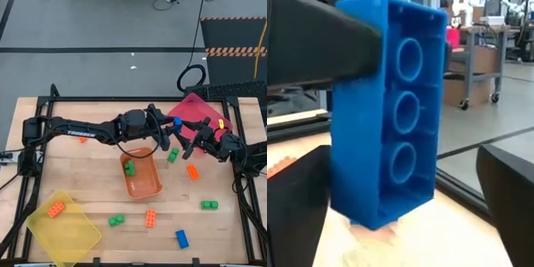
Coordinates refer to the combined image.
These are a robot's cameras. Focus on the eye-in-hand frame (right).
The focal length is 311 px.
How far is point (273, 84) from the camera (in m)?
0.09
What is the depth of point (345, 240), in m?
0.37
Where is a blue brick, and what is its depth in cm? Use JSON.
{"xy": [388, 107], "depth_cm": 8.6}
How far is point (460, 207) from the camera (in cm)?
43.4
